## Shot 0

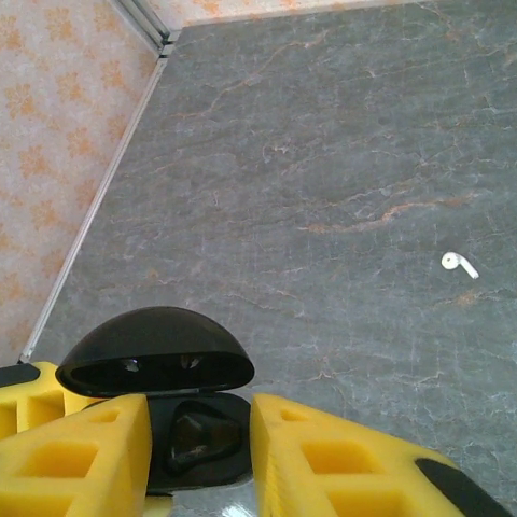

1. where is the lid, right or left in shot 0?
Left
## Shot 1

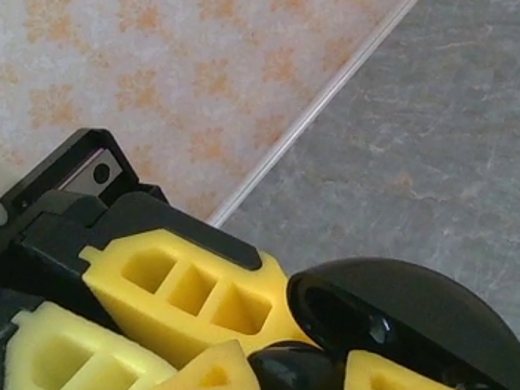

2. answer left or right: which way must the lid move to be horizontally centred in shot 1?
Left
